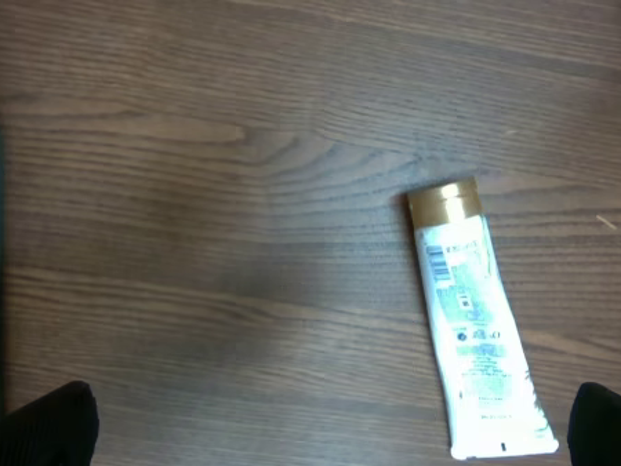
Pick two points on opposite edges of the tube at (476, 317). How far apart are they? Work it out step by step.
True size ≈ 20.0 cm
Edge pixels: (447, 184), (506, 455)
Size in pixels = √((506 − 447)² + (455 − 184)²) = 277 px
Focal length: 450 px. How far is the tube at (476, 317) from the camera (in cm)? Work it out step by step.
Distance from the camera = focal length × true size / size in pixels = 450 × 20.0 / 277 = 32.5 cm
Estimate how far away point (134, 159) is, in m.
0.321
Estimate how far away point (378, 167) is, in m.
0.335
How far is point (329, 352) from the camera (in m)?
0.341
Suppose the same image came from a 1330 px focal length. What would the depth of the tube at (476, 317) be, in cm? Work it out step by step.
Distance from the camera = focal length × true size / size in pixels = 1330 × 20.0 / 277 = 96.0 cm
